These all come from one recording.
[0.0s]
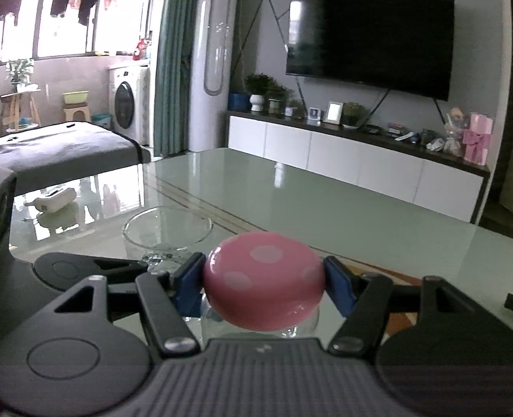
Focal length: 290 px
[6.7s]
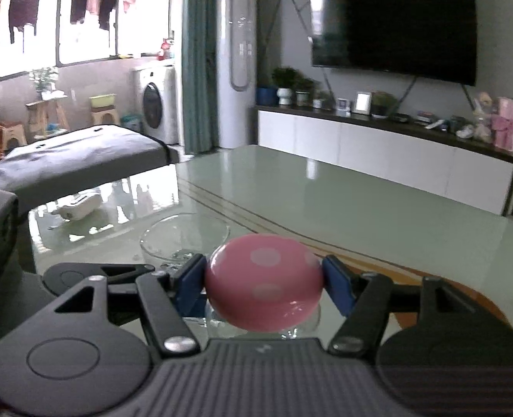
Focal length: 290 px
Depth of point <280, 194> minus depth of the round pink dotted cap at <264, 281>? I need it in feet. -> 1.6
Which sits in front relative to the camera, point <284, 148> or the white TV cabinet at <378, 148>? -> white TV cabinet at <378, 148>
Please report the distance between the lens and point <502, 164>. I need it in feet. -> 3.6
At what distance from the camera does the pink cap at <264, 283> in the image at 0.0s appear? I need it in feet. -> 0.4
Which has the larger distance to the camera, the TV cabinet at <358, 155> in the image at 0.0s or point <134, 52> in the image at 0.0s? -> point <134, 52> in the image at 0.0s
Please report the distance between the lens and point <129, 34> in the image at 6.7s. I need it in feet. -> 9.1
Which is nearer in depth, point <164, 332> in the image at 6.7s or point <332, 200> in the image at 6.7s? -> point <164, 332> in the image at 6.7s
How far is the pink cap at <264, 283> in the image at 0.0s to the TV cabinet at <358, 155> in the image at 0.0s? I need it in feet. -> 5.6
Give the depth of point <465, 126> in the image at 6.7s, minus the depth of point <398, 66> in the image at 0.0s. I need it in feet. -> -0.7
